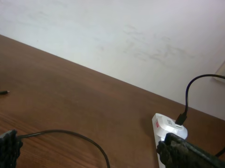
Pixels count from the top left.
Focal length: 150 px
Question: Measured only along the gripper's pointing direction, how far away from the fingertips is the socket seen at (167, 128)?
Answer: 197 mm

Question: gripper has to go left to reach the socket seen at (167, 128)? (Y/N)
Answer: N

